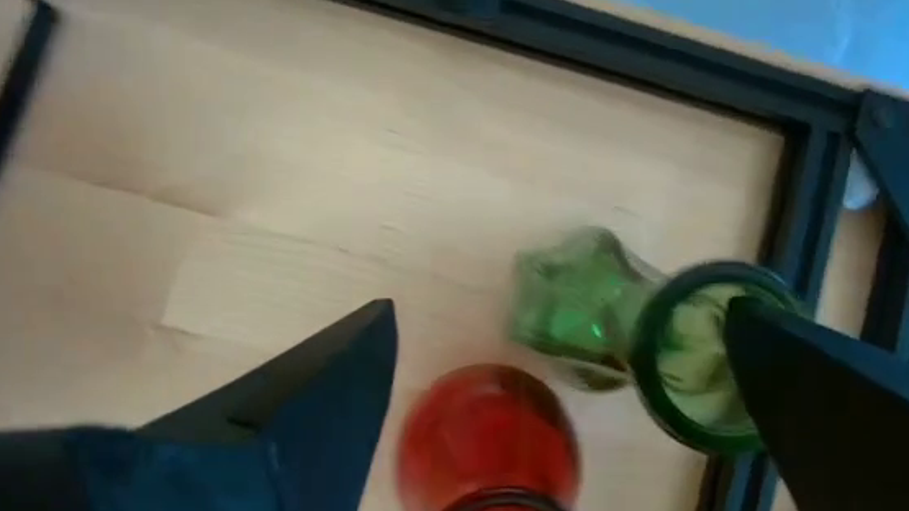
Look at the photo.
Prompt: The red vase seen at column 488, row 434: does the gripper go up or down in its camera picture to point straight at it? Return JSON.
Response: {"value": "down"}

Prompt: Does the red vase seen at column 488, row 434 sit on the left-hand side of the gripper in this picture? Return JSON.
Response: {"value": true}

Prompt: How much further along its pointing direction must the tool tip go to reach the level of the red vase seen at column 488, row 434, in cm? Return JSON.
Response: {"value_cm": 3.5}

